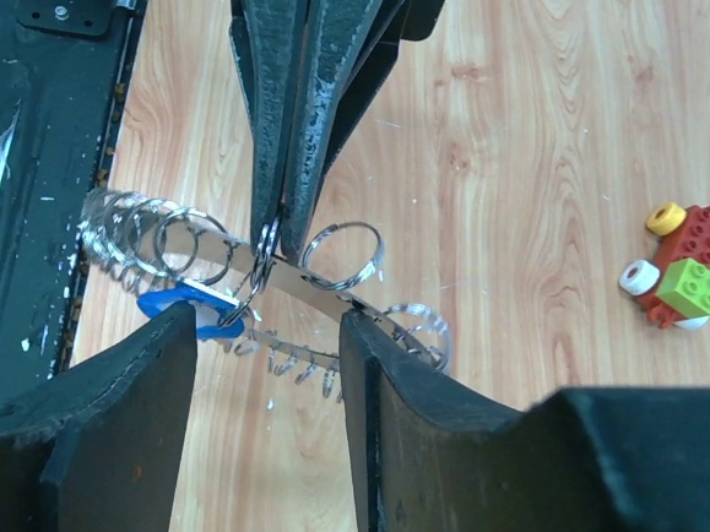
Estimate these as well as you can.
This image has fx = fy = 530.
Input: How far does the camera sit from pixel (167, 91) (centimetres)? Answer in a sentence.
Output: Pixel (167, 91) is at a depth of 39.9 centimetres.
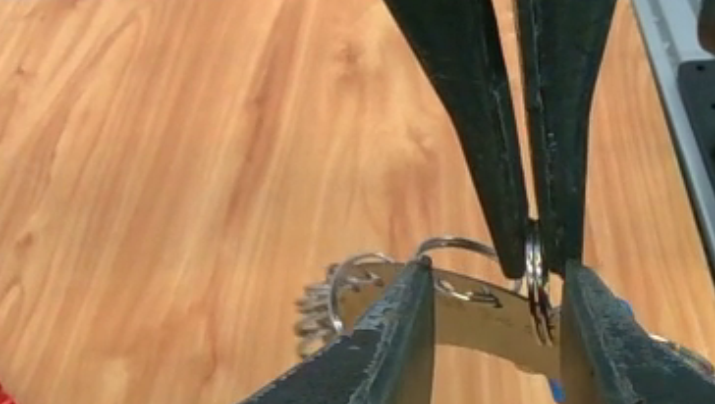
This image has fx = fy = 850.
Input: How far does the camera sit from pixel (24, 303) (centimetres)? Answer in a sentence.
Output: Pixel (24, 303) is at a depth of 47.0 centimetres.
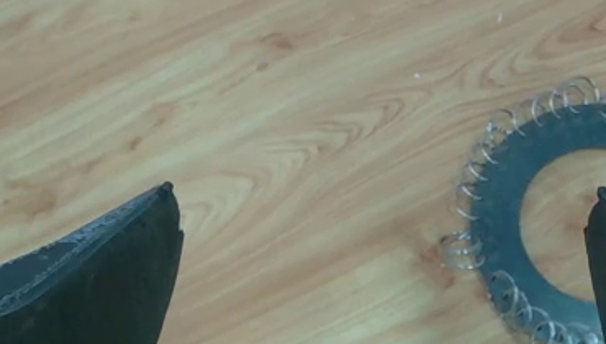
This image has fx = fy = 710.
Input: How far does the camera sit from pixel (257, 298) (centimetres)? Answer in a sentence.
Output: Pixel (257, 298) is at a depth of 41.0 centimetres.
